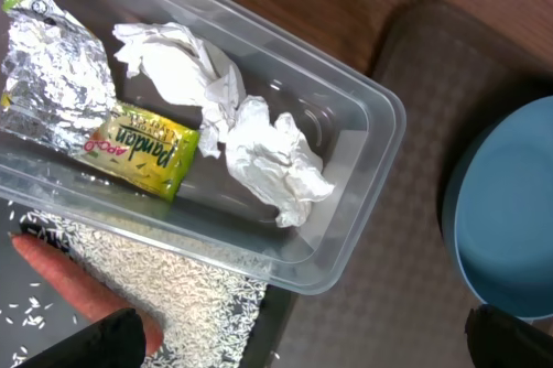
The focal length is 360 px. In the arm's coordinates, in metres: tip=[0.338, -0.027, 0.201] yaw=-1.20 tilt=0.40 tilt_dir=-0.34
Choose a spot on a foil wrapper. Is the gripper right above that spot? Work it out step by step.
Foil wrapper: at (56, 103)
Where the gripper would land: (235, 201)
Error right in the picture: about -0.120 m
Error up in the picture: about 0.073 m
Picture right, in the arm's axes = (cos(yaw), sin(yaw)) = (cos(-1.20), sin(-1.20)) = (0.362, -0.932)
Picture up, in the arm's axes = (-sin(yaw), cos(yaw)) = (0.932, 0.362)
Move = error right * picture right + error up * picture up = -0.120 * (0.362, -0.932) + 0.073 * (0.932, 0.362) = (0.025, 0.138) m
New position = tip + move = (0.338, -0.027) + (0.025, 0.138) = (0.363, 0.111) m
Length of the move = sqrt(0.025^2 + 0.138^2) = 0.140 m
Lined up (within 0.02 m)? 0.140 >= 0.02, so no
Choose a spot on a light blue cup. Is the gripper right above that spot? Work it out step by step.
Light blue cup: at (541, 203)
Where the gripper would land: (235, 201)
Error right in the picture: about 0.309 m
Error up in the picture: about -0.012 m
Picture right, in the arm's axes = (cos(yaw), sin(yaw)) = (cos(-1.20), sin(-1.20)) = (0.362, -0.932)
Picture up, in the arm's axes = (-sin(yaw), cos(yaw)) = (0.932, 0.362)
Move = error right * picture right + error up * picture up = 0.309 * (0.362, -0.932) + (-0.012) * (0.932, 0.362) = (0.101, -0.292) m
New position = tip + move = (0.338, -0.027) + (0.101, -0.292) = (0.439, -0.319) m
Length of the move = sqrt(0.101^2 + (-0.292)^2) = 0.309 m
Lined up (within 0.02 m)? 0.309 >= 0.02, so no
